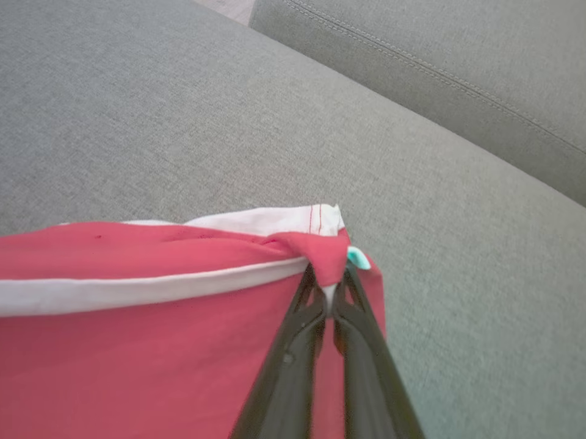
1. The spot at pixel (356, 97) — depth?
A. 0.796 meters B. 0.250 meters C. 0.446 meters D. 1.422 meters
B
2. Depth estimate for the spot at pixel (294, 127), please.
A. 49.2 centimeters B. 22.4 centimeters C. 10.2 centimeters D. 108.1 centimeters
B
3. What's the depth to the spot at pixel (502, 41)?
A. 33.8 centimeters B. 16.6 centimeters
A
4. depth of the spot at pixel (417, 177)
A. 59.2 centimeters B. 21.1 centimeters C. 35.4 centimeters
B
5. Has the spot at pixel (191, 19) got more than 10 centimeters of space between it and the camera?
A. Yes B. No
A
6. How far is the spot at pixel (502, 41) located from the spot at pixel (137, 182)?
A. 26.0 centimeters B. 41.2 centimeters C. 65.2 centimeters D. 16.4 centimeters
B
